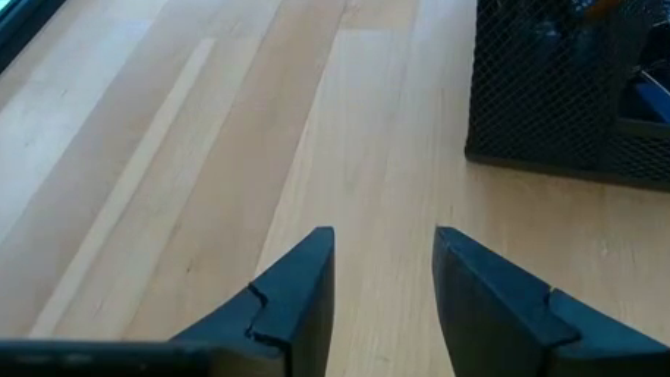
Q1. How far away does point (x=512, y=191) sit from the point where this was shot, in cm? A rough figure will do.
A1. It's 20cm away.

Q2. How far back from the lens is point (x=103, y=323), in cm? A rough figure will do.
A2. It's roughly 20cm from the lens.

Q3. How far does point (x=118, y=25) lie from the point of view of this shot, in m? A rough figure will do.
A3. Roughly 0.34m.

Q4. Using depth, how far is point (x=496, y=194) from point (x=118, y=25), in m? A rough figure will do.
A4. Just about 0.29m.

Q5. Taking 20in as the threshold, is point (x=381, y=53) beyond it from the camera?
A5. No

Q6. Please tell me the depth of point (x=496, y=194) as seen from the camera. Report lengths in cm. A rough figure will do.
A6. Somewhere near 20cm.

